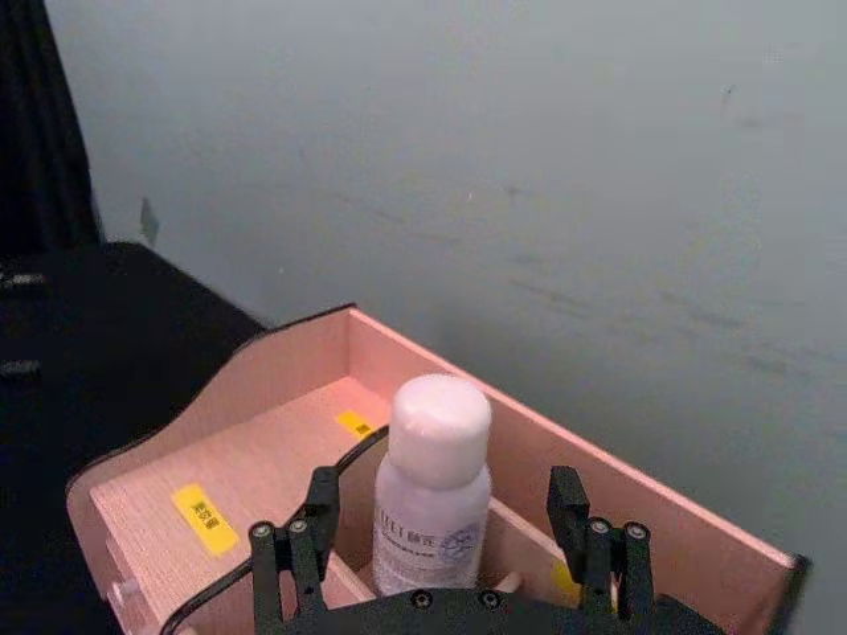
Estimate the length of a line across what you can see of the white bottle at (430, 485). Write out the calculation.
Actual size ≈ 4.2 cm
Opposite edges: (376, 483), (489, 488)
Size in the image = sqrt((489 - 376)^2 + (488 - 483)^2) = 113 px
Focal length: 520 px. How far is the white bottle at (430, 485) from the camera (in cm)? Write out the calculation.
Depth = focal length * actual size / size in the image = 520 * 4.2 / 113 = 19.3 cm
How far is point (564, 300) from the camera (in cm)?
33.0
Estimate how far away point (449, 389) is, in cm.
18.3
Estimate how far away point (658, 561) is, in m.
0.232
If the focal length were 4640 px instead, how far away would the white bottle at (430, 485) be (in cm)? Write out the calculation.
Depth = focal length * actual size / size in the image = 4640 * 4.2 / 113 = 172.5 cm
